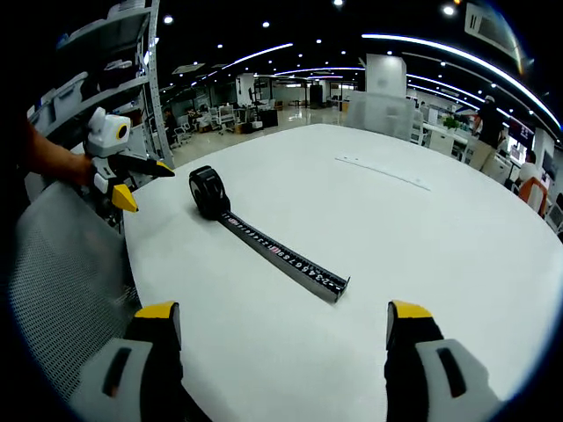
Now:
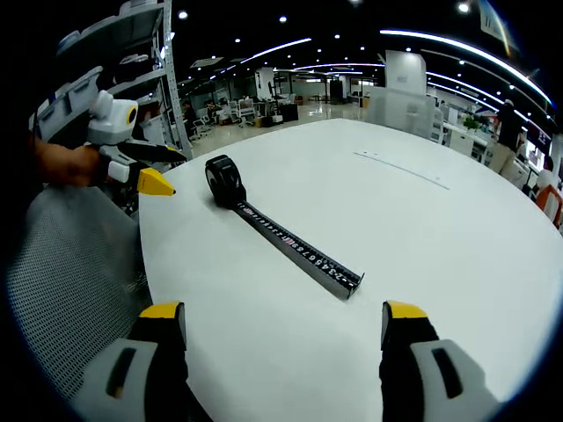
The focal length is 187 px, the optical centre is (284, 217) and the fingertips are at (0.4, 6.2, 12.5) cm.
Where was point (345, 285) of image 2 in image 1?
[332, 289]
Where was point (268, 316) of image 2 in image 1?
[259, 322]
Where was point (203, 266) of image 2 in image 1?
[191, 276]
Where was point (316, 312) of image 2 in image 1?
[305, 316]
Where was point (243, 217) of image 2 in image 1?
[228, 228]
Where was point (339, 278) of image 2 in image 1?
[326, 283]
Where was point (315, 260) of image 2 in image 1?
[301, 267]
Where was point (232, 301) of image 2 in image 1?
[222, 309]
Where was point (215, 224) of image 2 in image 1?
[201, 235]
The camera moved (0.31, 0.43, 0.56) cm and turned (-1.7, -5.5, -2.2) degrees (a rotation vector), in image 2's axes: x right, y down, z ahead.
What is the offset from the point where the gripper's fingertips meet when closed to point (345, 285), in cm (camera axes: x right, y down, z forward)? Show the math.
Same point in image 1: (332, 289)
Lens distortion: small
With the camera's turn undone = (332, 289) rotated by (1.7, 5.5, 2.2) degrees = (348, 287)
Parallax in x = 348 − 345 = 3 px, too small to triangulate
Depth ≈ 17.5 cm
Right of the camera ≈ 6.2 cm
Down from the camera ≈ 6.9 cm
From the fingertips = (right, down, depth) − fingertips = (6.2, 6.9, 17.5) − (0.4, 6.2, 12.5) = (5.8, 0.7, 5.0) cm
Between the fingers? no
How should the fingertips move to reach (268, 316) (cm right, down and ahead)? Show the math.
Same point in image 1: (259, 322)
Lens distortion: too large to triangulate
Depth ≈ 17.1 cm
Right of the camera ≈ -1.6 cm
Down from the camera ≈ 10.1 cm
From the fingertips = (right, down, depth) − fingertips = (-1.6, 10.1, 17.1) − (0.4, 6.2, 12.5) = (-2.0, 3.9, 4.6) cm
Between the fingers? no
